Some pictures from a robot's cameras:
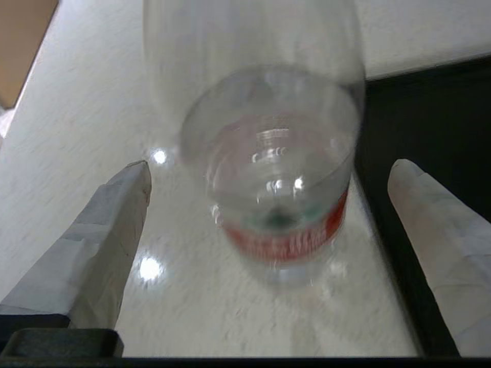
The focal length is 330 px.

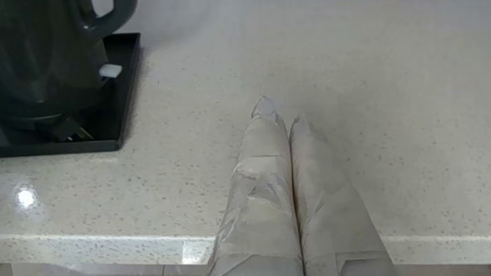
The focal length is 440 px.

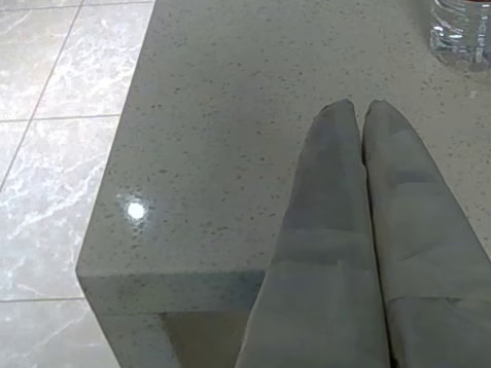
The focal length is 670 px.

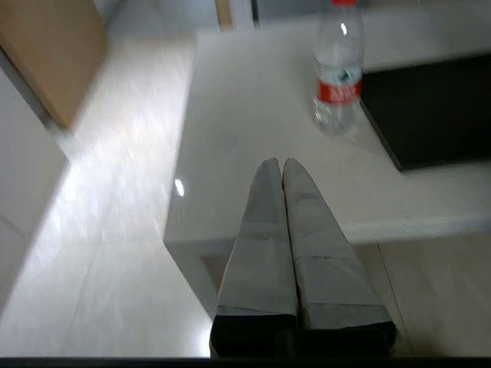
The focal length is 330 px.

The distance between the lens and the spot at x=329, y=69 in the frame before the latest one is 51 cm.
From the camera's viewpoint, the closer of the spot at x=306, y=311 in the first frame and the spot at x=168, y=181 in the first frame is the spot at x=306, y=311 in the first frame.
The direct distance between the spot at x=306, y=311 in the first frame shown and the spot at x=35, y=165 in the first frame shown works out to 29 cm.
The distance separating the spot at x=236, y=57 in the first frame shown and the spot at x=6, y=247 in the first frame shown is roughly 29 cm.
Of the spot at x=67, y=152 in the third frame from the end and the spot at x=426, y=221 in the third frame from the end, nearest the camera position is the spot at x=426, y=221 in the third frame from the end.
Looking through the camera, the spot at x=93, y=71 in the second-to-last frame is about 221 cm away.
